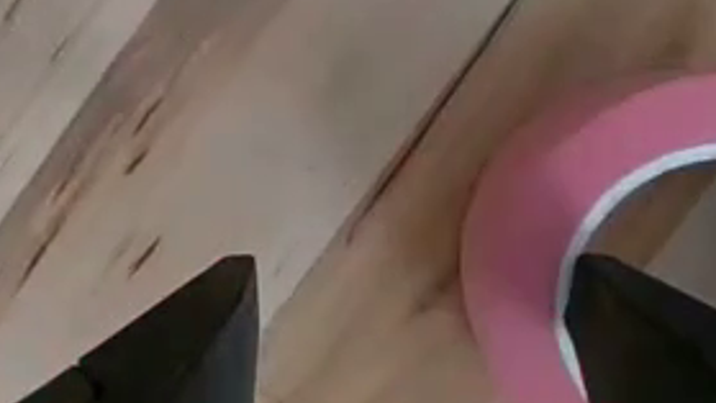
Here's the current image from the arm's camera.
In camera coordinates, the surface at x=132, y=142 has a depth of 13 centimetres.
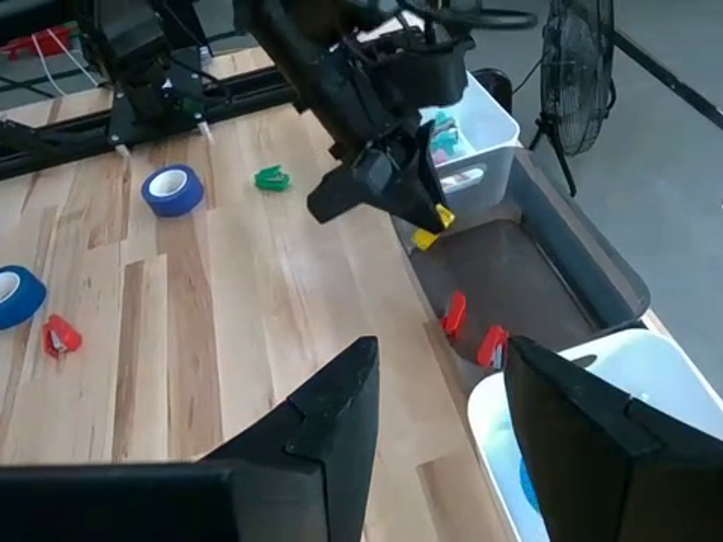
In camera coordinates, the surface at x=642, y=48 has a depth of 216 centimetres.
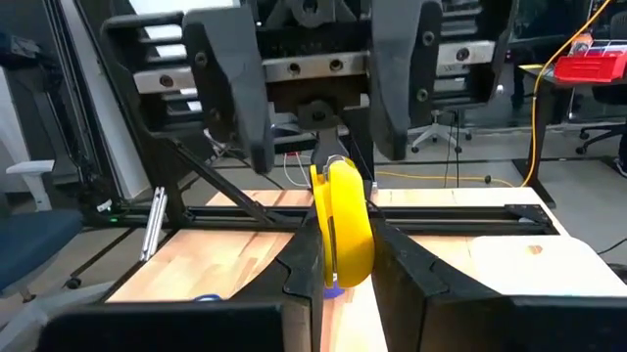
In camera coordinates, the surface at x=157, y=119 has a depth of 17 centimetres.
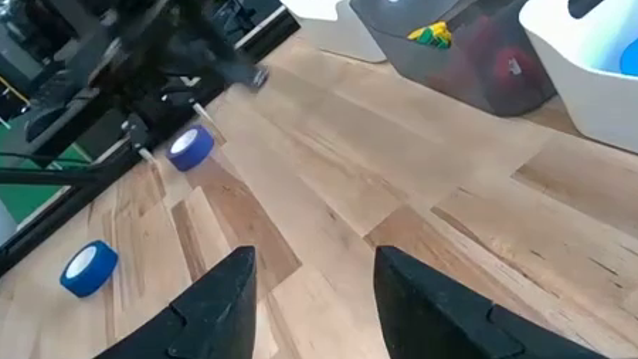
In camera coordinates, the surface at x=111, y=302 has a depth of 44 centimetres.
